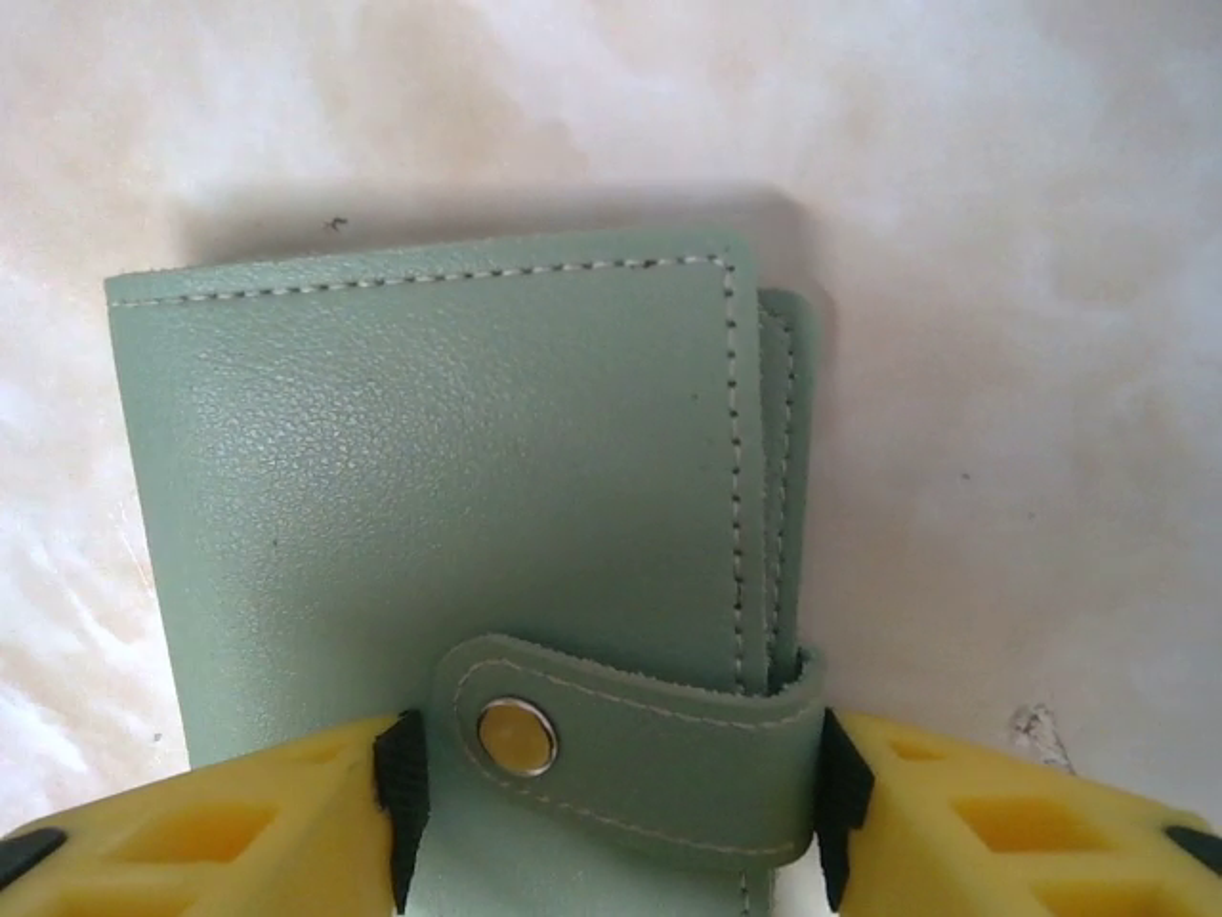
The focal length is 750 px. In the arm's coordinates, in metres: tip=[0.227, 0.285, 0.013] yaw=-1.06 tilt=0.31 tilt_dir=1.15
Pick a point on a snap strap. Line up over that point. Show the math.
Snap strap: at (690, 774)
Spot straight below the gripper: (616, 750)
Gap right in the image ≈ 0.010 m
Gap up in the image ≈ 0.006 m (as if seen from straight overhead; perspective puts the point's pixel below the landing spot)
Image right, in the arm's axes = (cos(yaw), sin(yaw)) = (cos(-1.06), sin(-1.06)) = (0.489, -0.872)
Image up, in the arm's axes = (-sin(yaw), cos(yaw)) = (0.872, 0.489)
Move = gap right * image right + gap up * image up = 0.010 * (0.489, -0.872) + 0.006 * (0.872, 0.489) = (0.010, -0.006) m
Target = tip + move = (0.227, 0.285) + (0.010, -0.006) = (0.237, 0.279) m
Distance to move = sqrt(0.010^2 + (-0.006)^2) = 0.012 m
Lined up before moving (within 0.02 m)? 0.012 < 0.02, so yes
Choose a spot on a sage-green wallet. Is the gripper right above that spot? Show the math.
Sage-green wallet: at (451, 478)
Spot straight below the gripper: (616, 750)
Gap right in the image ≈ -0.016 m
Gap up in the image ≈ 0.037 m
Image right, in the arm's axes = (cos(yaw), sin(yaw)) = (cos(-1.06), sin(-1.06)) = (0.489, -0.872)
Image up, in the arm's axes = (-sin(yaw), cos(yaw)) = (0.872, 0.489)
Move = gap right * image right + gap up * image up = -0.016 * (0.489, -0.872) + 0.037 * (0.872, 0.489) = (0.024, 0.032) m
Target = tip + move = (0.227, 0.285) + (0.024, 0.032) = (0.251, 0.317) m
Distance to move = sqrt(0.024^2 + 0.032^2) = 0.040 m
Lined up (within 0.02 m)? 0.040 >= 0.02, so no
